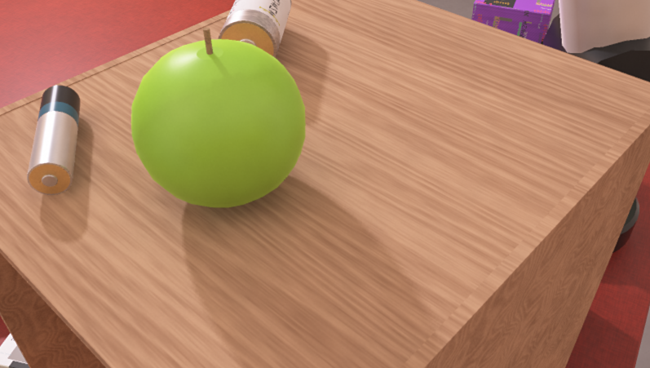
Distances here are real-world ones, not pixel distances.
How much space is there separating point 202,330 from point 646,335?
172.6 cm

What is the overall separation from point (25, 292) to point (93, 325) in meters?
0.196

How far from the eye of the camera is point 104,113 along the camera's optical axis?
1.078 feet

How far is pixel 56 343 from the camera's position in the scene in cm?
42.9

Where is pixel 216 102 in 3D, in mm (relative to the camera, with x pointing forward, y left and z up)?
(228, 39, 30)

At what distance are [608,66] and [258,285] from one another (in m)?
0.401

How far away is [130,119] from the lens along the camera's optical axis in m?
0.324

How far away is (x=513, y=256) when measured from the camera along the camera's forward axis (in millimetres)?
247

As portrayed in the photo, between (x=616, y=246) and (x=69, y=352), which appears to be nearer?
(x=69, y=352)

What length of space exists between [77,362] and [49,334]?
0.043 meters

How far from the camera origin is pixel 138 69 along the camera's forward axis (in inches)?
14.25

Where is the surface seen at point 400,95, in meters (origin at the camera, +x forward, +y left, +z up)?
(0.337, -0.040, 0.047)

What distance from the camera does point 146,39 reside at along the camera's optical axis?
102.6cm

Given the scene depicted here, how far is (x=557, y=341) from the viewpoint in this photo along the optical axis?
40.6 centimetres

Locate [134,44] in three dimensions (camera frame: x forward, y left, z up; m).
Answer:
(1.014, 0.309, 0.226)

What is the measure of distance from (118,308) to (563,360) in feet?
1.179

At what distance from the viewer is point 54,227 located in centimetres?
26.4

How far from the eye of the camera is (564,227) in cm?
27.3

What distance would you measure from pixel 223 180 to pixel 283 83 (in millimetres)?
45
